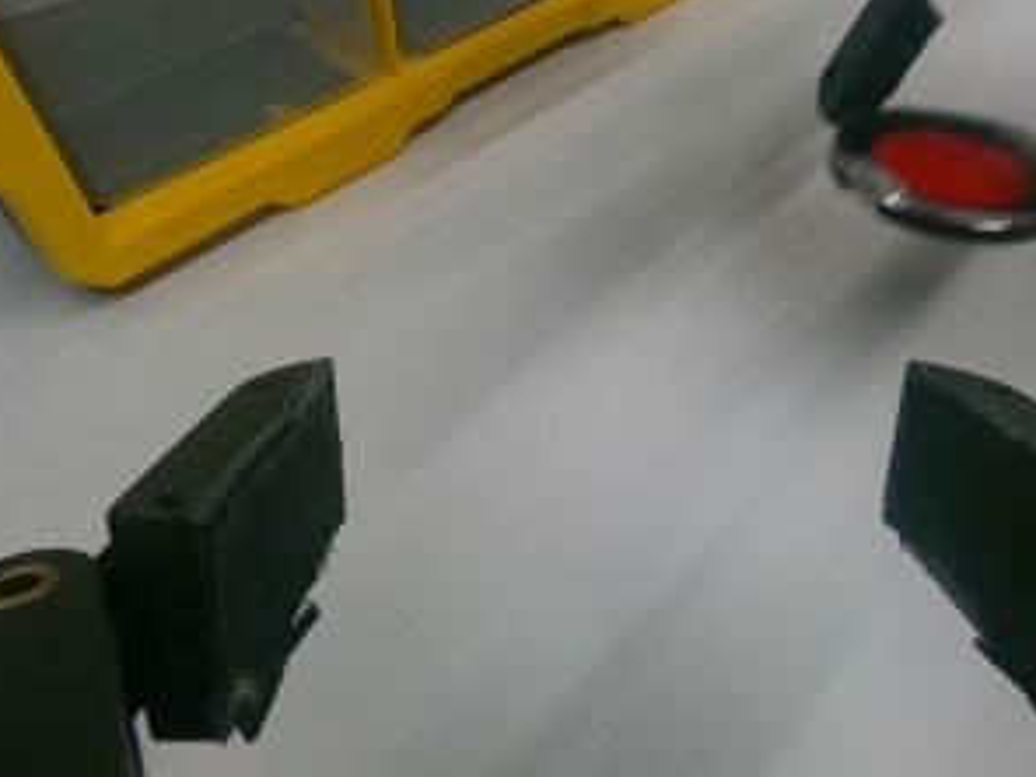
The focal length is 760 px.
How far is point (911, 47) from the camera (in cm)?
21.3
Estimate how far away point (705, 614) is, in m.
0.190
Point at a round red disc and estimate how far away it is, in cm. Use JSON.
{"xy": [964, 173], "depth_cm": 19.6}
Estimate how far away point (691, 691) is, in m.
0.179
